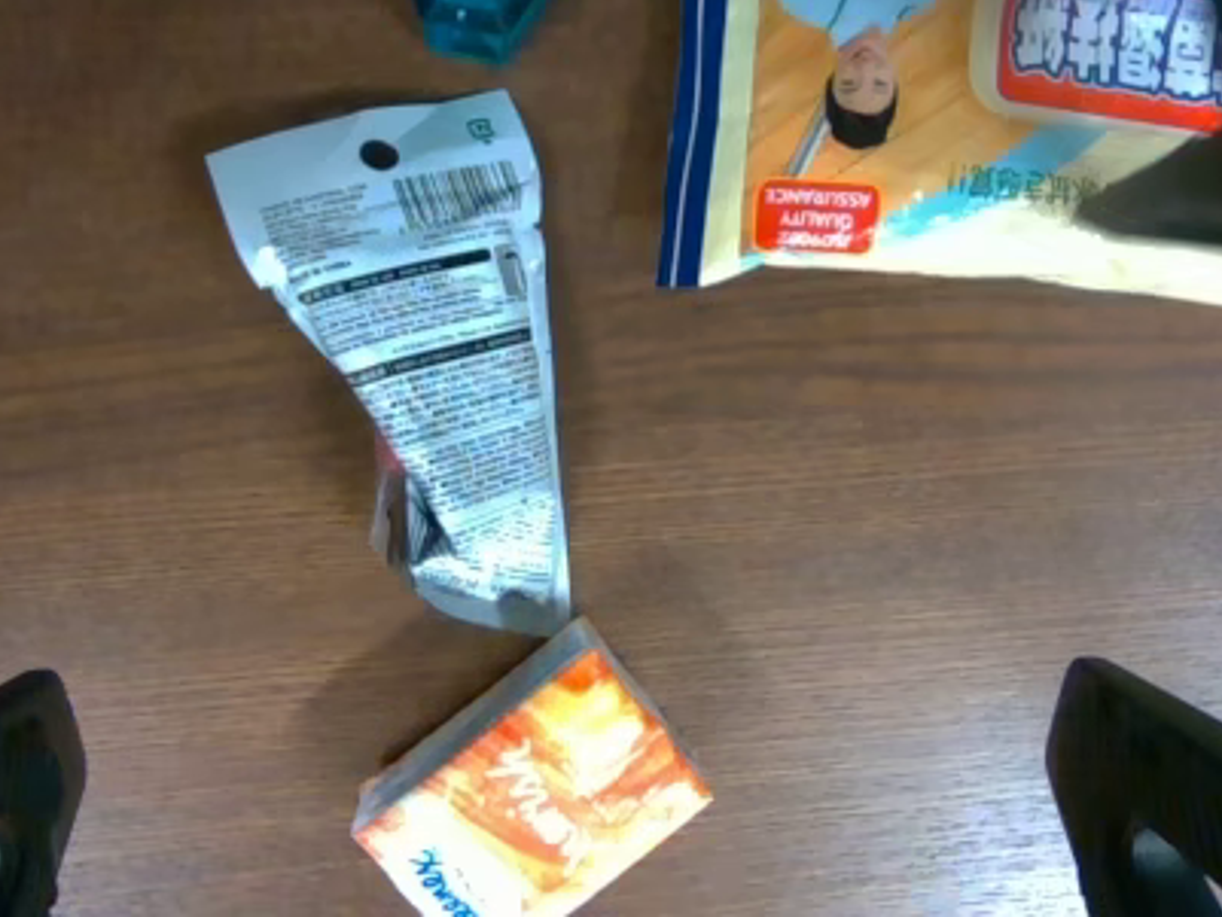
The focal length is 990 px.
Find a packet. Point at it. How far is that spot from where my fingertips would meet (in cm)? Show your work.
Where the fingertips would meet: at (562, 720), depth ≈ 9.5 cm
Packet: at (382, 199), depth ≈ 23.9 cm
Forward = object depth − fingertip depth = 23.9 − 9.5 = 14.4 cm
Right of the fingertips ≈ -4.5 cm
Down from the fingertips ≈ -7.5 cm
Distance = √(forward² + right² + down²) = √(14.4² + (-4.5)² + (-7.5)²) = 16.8 cm
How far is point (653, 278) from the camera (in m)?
0.266
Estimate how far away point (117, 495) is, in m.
0.256
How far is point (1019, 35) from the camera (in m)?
0.235
